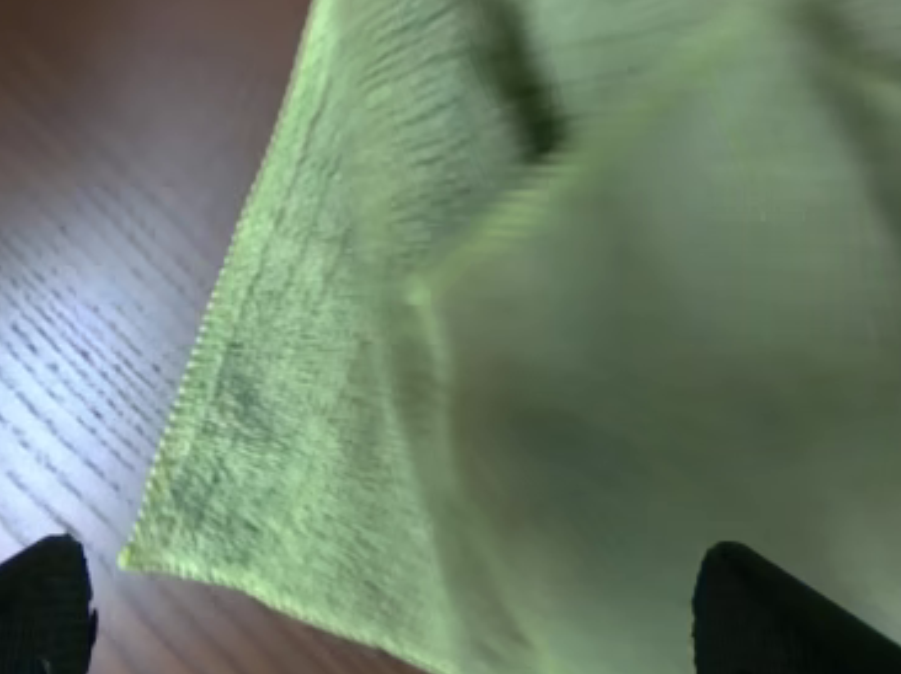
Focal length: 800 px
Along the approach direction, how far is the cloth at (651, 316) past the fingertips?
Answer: around 2.8 in
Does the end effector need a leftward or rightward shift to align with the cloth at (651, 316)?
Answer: right
